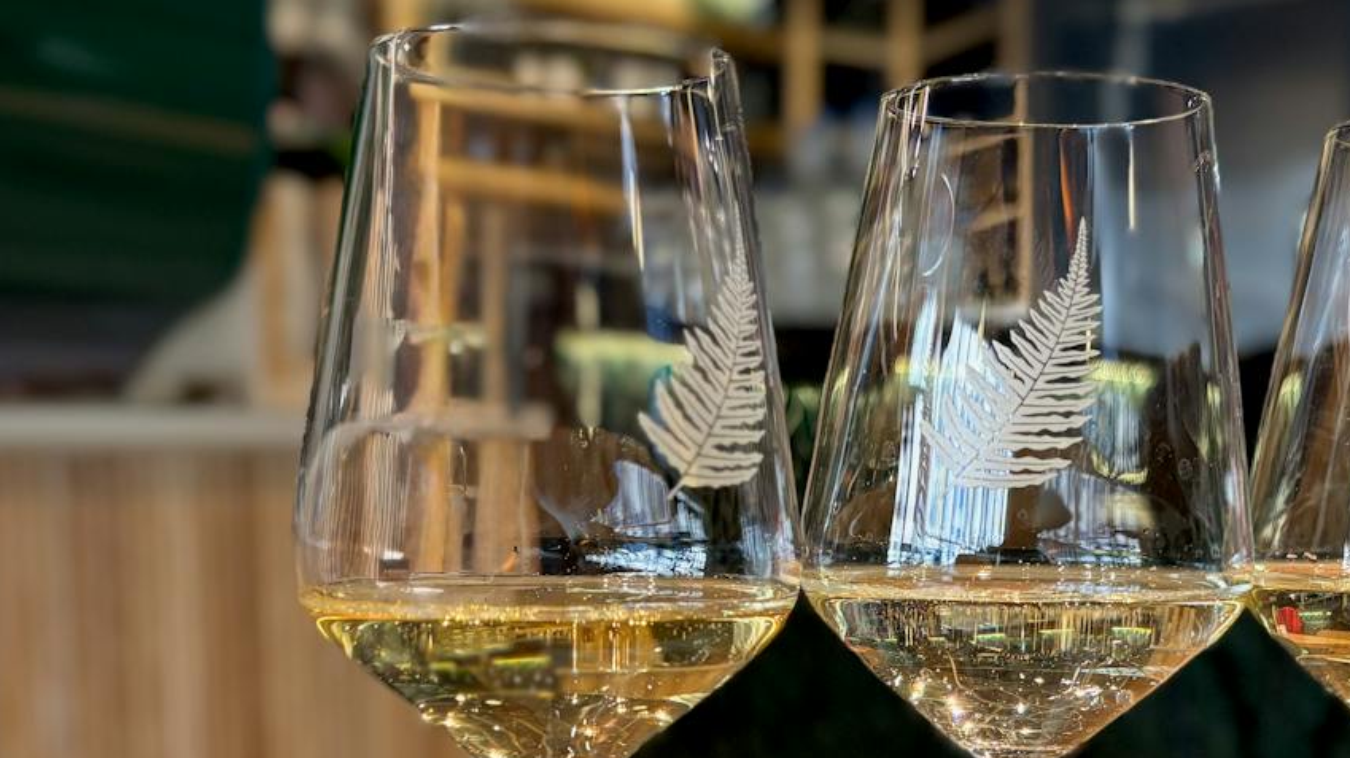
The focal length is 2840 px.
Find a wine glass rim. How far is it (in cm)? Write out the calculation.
Position in the image: (549, 34)
Edge pixels: (368, 48), (725, 61)
Size in pixels = √((725 − 368)² + (61 − 48)²) = 357 px
Real size ≈ 6.3 cm
Depth = focal length × real size ÷ size in pixels = 2840 × 6.3 ÷ 357 = 50.1 cm
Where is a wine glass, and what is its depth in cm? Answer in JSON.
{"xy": [547, 591], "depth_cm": 49.2}
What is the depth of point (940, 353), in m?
0.51
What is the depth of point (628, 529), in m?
0.49
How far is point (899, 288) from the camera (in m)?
0.52
